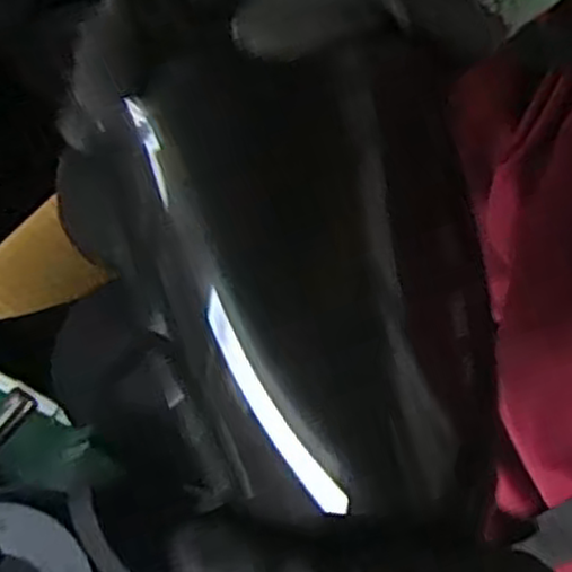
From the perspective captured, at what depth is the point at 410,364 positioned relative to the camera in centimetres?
36.3

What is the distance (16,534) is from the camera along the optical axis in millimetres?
417

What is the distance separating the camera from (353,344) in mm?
367

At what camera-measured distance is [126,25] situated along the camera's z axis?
0.862 feet

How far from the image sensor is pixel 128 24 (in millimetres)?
263

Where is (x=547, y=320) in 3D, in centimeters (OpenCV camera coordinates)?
(14.1, 1.9, 42.1)

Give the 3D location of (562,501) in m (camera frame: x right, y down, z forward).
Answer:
(0.150, 0.117, 0.421)

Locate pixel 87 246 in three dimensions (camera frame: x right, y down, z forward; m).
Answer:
(-0.126, -0.025, 0.554)

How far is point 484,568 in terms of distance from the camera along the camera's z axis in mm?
265

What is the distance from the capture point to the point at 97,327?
55.3 centimetres

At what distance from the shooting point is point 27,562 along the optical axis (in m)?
0.415

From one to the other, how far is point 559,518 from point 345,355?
16.6 centimetres

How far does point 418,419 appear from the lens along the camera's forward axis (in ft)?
1.182
